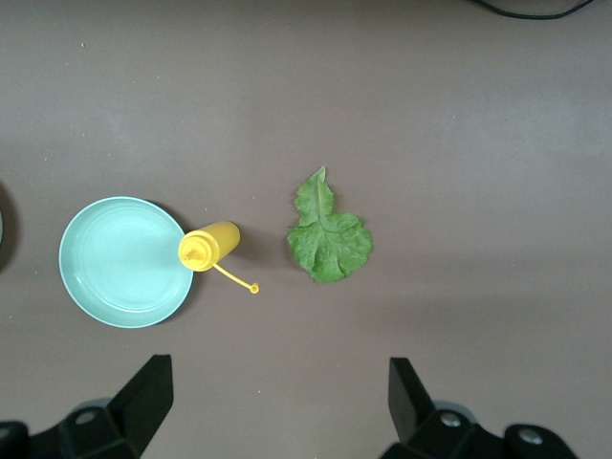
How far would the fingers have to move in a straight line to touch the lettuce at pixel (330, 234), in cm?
That's about 39.4 centimetres.
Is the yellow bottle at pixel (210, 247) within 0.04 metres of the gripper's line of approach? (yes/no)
No.
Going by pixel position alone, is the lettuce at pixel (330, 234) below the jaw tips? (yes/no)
No.
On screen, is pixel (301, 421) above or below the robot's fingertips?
In the picture, pixel (301, 421) is below the robot's fingertips.
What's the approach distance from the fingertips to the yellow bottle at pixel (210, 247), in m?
That'd be 0.256 metres.
